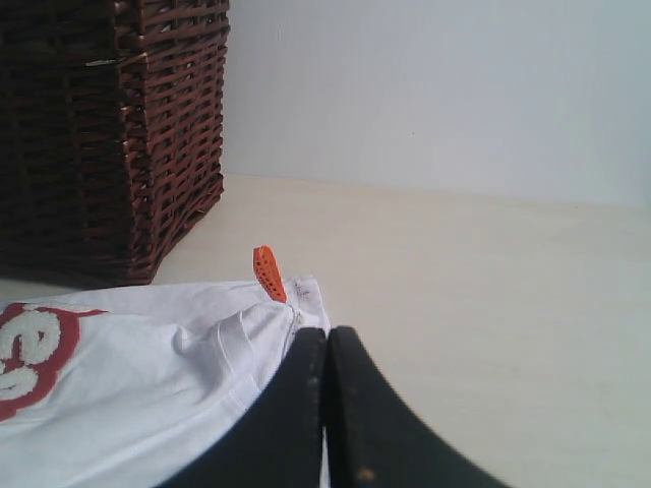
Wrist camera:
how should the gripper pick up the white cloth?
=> pinch a raised fold gently and lift it slowly so it doesn't snag or drag other things along.
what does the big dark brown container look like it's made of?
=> it looks like woven wicker or something similar.
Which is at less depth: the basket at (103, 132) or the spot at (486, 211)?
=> The basket at (103, 132) is closer.
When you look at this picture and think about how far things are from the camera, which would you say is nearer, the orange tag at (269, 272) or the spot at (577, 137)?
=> The orange tag at (269, 272).
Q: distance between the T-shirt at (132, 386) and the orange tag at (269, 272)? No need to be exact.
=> About 5 in apart.
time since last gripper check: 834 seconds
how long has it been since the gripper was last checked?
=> 834 seconds
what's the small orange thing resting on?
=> the white cloth
